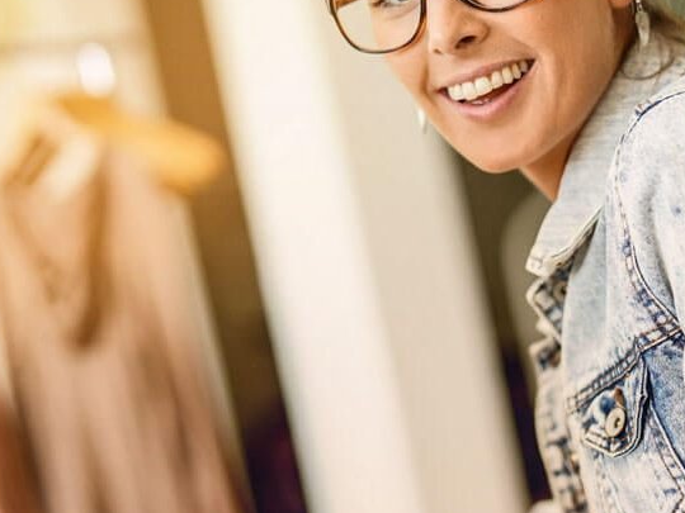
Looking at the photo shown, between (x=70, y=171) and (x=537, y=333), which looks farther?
(x=70, y=171)

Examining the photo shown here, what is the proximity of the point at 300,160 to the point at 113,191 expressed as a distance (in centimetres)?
37

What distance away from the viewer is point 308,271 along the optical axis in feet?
7.01

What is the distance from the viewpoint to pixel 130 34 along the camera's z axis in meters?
2.41

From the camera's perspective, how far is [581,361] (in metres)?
0.85

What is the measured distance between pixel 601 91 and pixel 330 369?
1274 millimetres

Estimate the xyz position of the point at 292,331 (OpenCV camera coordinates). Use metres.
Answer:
(-0.08, 0.13, 2.21)

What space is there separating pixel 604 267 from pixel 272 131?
1.37 meters

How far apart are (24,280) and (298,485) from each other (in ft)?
1.96

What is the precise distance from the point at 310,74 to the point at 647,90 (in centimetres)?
119

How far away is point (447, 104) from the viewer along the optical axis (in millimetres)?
908

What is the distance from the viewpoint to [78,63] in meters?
2.37

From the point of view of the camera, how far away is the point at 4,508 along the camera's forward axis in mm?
2115

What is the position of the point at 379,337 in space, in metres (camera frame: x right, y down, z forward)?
(0.06, 0.12, 1.98)

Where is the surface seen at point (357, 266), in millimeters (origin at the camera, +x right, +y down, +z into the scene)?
(23, 16, 2005)

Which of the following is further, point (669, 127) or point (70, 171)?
point (70, 171)

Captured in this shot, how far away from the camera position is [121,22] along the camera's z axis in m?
2.59

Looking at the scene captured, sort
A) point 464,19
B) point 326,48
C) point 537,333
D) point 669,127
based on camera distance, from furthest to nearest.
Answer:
point 326,48 → point 537,333 → point 464,19 → point 669,127

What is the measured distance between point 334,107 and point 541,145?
3.65 ft

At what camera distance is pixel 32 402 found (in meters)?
2.25

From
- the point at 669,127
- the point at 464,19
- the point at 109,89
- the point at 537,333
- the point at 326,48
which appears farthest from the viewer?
the point at 109,89

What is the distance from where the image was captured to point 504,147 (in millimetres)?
900

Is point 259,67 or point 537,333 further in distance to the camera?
point 259,67
